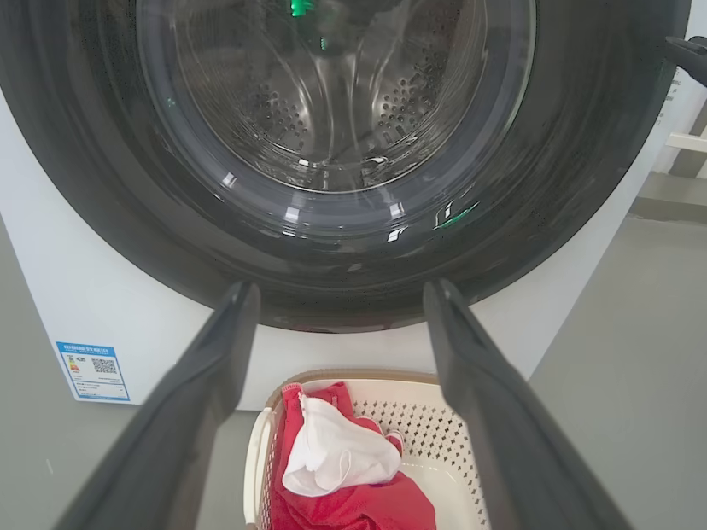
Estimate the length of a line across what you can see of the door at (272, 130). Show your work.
Actual span ≈ 48.9 cm
Edges: (20, 130), (650, 130)
Span in pixels = 650 - 20 = 630 px
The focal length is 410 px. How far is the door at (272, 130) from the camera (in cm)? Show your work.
Depth = focal length · actual span / span in pixels = 410 · 48.9 / 630 = 31.8 cm
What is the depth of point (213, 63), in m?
0.362
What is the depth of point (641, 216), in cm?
137.6
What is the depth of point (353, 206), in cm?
43.1
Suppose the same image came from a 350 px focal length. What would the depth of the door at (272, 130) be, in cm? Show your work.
Depth = focal length · actual span / span in pixels = 350 · 48.9 / 630 = 27.2 cm
